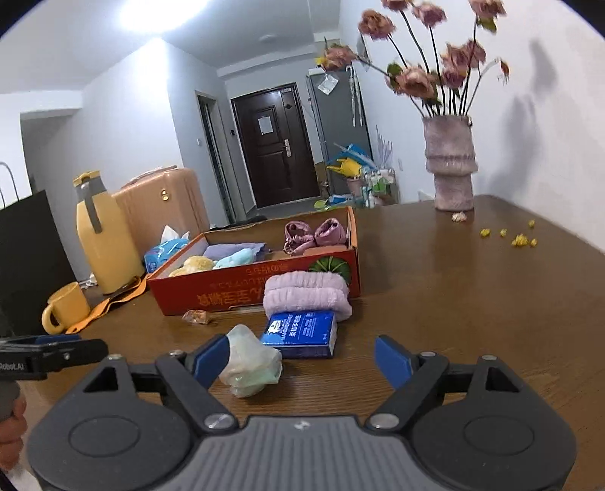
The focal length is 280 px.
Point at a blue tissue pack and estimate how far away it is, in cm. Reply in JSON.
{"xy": [300, 334], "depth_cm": 28.0}
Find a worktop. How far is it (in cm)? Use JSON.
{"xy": [472, 302], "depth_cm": 29.6}
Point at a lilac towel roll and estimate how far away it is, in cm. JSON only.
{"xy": [306, 297], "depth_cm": 31.3}
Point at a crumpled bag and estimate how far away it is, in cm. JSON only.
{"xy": [251, 364], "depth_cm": 22.7}
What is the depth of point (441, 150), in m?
0.545
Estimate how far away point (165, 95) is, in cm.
224.4
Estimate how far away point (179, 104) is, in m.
2.491
